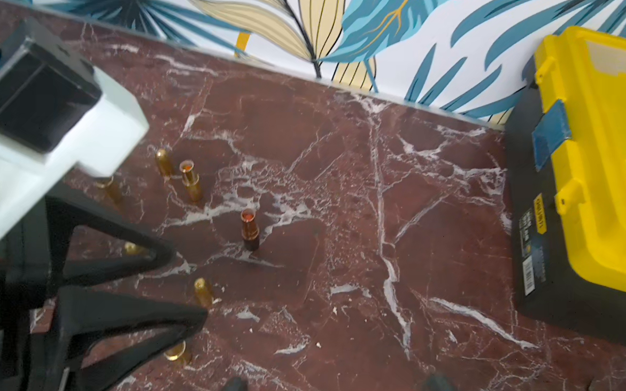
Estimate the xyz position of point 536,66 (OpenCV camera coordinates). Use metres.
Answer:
(0.319, -0.172, 0.490)

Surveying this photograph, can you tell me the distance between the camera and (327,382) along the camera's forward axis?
37.7cm

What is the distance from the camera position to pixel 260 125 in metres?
0.576

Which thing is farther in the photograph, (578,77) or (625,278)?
(578,77)

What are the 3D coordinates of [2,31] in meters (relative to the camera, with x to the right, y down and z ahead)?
(-0.538, -0.268, 0.660)

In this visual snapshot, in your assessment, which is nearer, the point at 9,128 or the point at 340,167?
the point at 9,128

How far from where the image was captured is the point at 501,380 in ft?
1.265

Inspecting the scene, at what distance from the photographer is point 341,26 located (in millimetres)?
602

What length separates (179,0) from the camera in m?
0.648

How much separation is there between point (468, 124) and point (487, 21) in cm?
15.6

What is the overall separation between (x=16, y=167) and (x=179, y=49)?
59.6cm

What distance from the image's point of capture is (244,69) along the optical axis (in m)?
0.650

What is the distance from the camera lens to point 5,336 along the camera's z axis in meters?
0.148

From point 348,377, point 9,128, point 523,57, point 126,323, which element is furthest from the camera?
point 523,57

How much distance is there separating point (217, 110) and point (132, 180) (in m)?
0.164

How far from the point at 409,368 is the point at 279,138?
1.143 feet

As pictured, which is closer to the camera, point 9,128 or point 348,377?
point 9,128

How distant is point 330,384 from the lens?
0.375m

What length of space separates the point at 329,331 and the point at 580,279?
0.254m

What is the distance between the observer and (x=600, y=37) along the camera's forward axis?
0.458 m

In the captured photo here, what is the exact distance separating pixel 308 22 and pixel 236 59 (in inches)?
6.01

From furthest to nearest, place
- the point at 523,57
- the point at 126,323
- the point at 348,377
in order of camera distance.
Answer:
the point at 523,57 → the point at 348,377 → the point at 126,323

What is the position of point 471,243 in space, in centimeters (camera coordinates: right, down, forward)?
(21.8, 6.0, 48.1)
